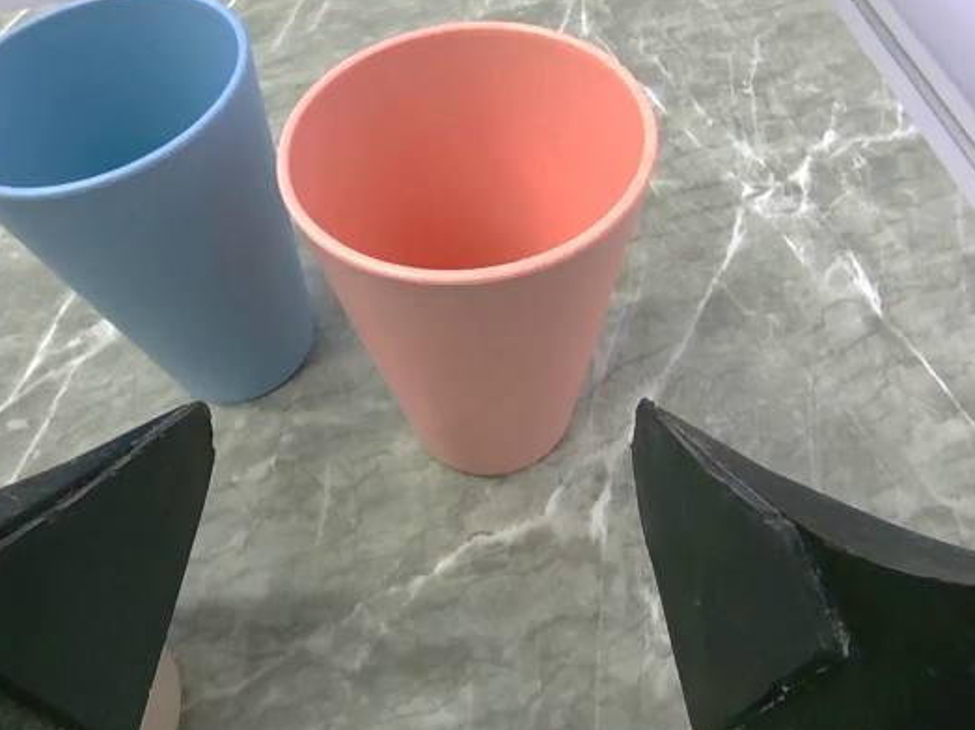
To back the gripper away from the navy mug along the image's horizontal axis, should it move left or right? right
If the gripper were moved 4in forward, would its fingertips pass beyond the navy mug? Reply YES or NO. NO
